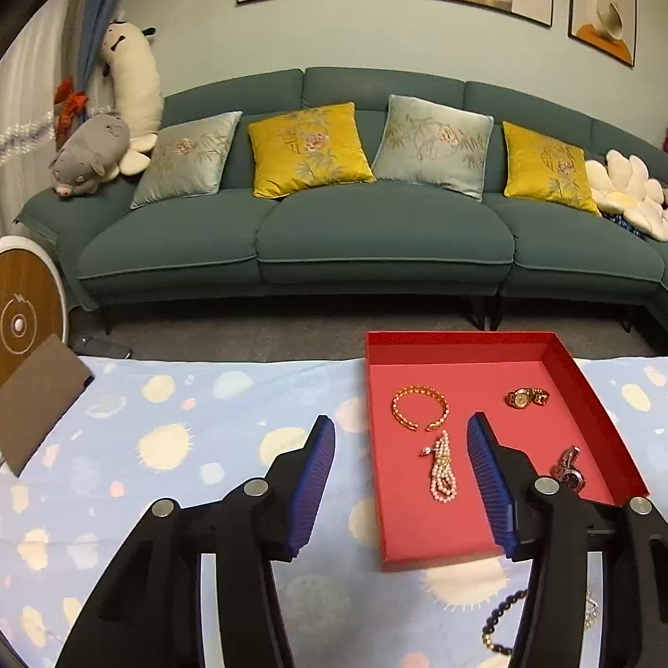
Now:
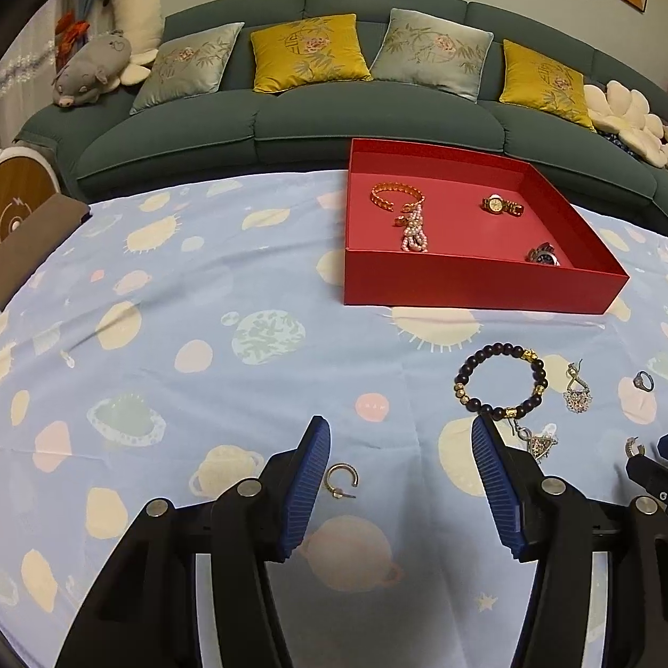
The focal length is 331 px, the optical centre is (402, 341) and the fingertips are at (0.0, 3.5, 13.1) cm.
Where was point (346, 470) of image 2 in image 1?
out of view
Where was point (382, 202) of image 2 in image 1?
[406, 422]
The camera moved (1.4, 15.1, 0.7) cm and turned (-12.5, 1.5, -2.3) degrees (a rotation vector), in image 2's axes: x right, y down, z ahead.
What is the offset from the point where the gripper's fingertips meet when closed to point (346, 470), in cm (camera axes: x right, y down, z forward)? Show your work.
In image 1: out of view, so can't triangulate
Estimated depth ~ 16.2 cm
Right of the camera ~ -2.9 cm
Down from the camera ~ 6.7 cm
From the fingertips = (right, down, depth) - fingertips = (-2.9, 6.7, 16.2) - (0.0, 3.5, 13.1) = (-2.9, 3.2, 3.1) cm
Between the fingers? no
